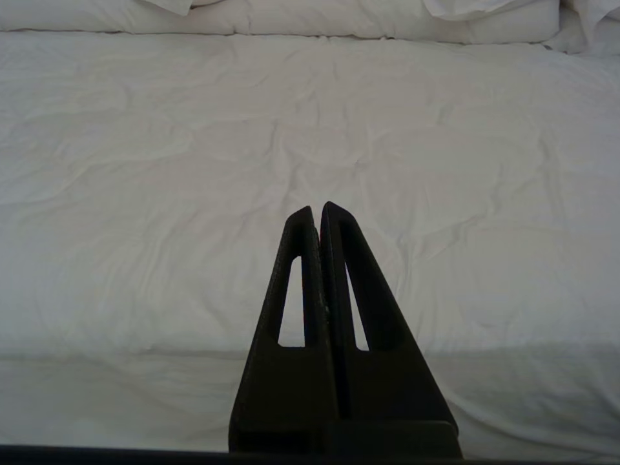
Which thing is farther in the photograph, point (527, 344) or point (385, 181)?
point (385, 181)

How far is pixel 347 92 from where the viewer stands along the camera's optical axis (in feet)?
2.902

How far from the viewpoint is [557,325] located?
47.6 centimetres

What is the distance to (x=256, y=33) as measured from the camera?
111.9cm

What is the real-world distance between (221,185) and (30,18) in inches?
32.21

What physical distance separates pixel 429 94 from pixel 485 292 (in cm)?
55.6

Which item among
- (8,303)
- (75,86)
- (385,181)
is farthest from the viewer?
(75,86)

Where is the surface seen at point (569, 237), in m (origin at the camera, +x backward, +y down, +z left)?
(-0.576, 0.006, -0.344)

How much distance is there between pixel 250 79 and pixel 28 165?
0.490 metres

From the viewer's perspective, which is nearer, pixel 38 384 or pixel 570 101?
pixel 38 384

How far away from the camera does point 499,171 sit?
689mm

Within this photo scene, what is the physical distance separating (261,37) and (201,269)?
849 millimetres

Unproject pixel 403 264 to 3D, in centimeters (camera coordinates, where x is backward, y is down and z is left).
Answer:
(-50.9, 3.8, -11.0)

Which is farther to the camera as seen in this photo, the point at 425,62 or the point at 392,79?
the point at 425,62

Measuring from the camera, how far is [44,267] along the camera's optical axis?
0.441 metres

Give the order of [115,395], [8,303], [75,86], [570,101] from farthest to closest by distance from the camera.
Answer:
1. [570,101]
2. [75,86]
3. [115,395]
4. [8,303]

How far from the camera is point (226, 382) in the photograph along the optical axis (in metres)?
0.445

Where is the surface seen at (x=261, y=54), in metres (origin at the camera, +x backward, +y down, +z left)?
(-1.013, -0.434, 0.122)

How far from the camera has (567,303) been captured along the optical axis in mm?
494

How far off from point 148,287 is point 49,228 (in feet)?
0.521

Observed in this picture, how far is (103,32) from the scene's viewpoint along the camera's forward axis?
3.377ft

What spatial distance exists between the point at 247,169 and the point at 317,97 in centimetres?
31.4

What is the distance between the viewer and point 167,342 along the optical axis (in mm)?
421
